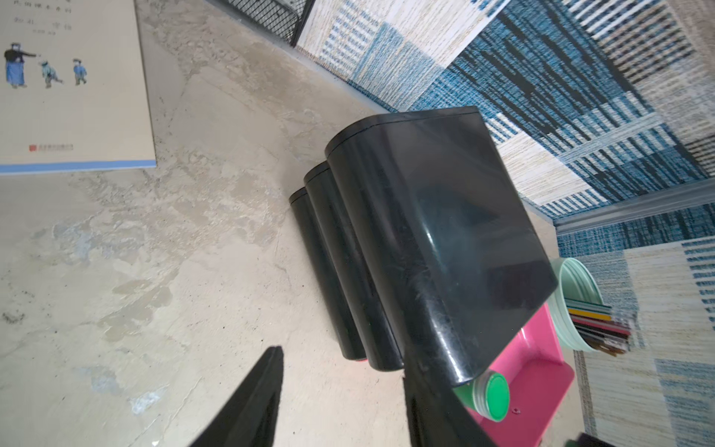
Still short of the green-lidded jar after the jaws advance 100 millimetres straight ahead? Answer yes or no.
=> No.
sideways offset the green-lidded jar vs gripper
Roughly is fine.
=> Right: 110 millimetres.
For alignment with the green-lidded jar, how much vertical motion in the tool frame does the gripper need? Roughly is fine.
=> Down: 122 millimetres.
